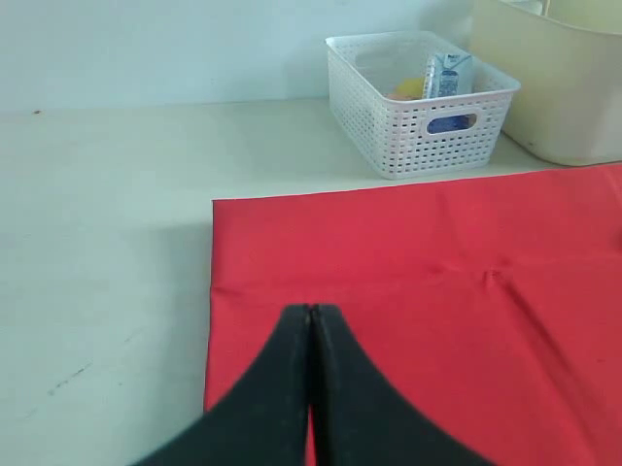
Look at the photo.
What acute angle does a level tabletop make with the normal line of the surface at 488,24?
4°.
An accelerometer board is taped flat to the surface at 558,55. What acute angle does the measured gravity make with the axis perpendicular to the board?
82°.
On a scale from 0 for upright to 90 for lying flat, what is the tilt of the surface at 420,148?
5°.
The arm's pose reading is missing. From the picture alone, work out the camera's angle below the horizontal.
38°.
